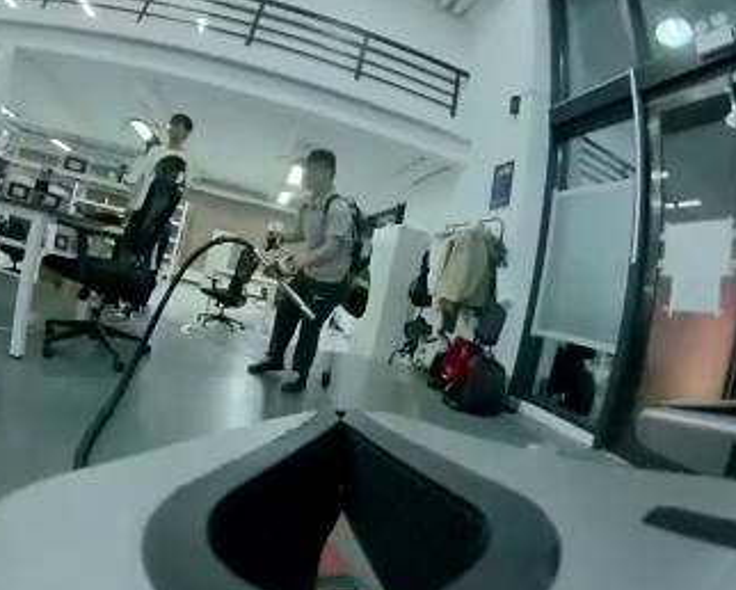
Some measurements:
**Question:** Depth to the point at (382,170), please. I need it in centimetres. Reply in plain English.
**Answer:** From where the picture was taken, the point at (382,170) is about 522.9 centimetres away.

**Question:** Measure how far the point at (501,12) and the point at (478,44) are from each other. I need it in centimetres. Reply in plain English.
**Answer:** distance from the point at (501,12) to the point at (478,44) is roughly 51.7 centimetres

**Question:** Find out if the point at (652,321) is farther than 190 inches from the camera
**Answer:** no

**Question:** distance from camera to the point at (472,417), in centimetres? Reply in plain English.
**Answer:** The point at (472,417) has a depth from the camera of 251.0 centimetres.

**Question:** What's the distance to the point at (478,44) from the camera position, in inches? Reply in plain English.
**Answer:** Along the camera's viewing axis, the point at (478,44) is 147.3 inches out.

